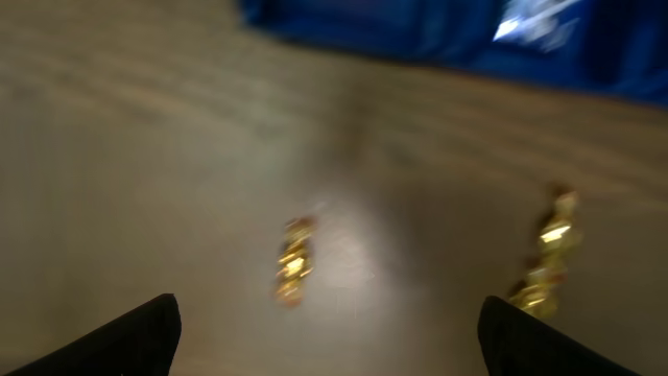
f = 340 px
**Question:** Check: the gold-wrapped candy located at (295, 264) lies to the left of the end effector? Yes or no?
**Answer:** yes

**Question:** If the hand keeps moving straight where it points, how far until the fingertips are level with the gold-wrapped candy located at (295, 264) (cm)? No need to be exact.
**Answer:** 11 centimetres

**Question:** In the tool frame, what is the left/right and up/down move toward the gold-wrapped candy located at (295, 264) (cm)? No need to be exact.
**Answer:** left: 3 centimetres, then down: 8 centimetres

